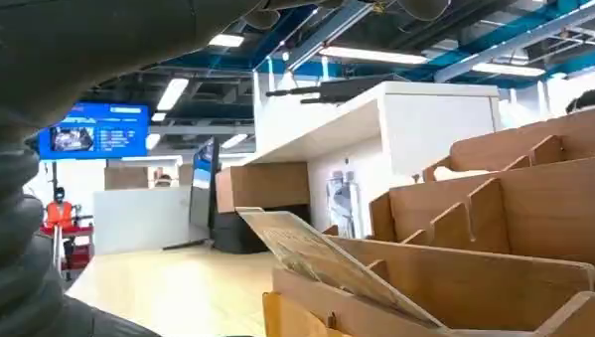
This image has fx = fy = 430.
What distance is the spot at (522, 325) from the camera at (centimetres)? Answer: 11.8
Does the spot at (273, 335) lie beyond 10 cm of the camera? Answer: yes
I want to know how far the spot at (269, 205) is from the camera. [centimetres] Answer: 110.7
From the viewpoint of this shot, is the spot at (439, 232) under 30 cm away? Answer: yes
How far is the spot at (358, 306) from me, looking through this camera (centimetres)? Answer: 15.1
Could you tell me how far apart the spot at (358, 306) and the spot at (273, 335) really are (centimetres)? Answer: 11.3
